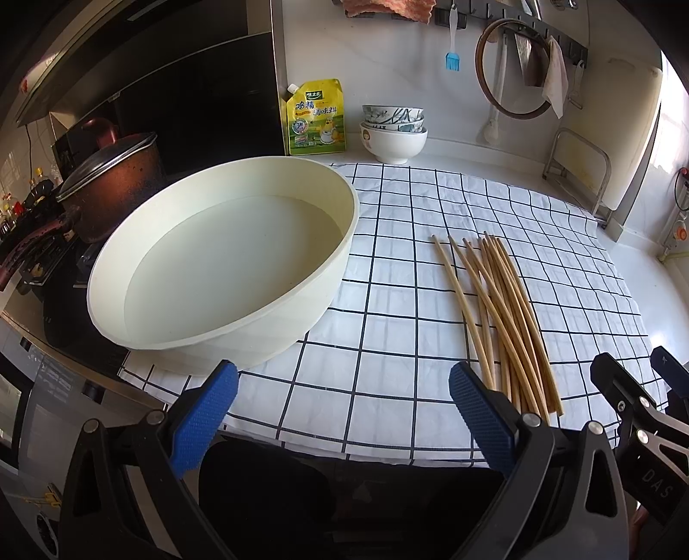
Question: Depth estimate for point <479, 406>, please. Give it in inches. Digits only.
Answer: 3

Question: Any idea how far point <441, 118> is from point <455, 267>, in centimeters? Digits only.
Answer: 43

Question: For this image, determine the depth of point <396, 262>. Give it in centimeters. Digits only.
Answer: 28

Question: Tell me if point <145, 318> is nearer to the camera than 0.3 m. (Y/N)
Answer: Y

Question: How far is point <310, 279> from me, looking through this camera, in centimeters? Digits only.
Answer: 16

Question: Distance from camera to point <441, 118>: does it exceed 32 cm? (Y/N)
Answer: Y

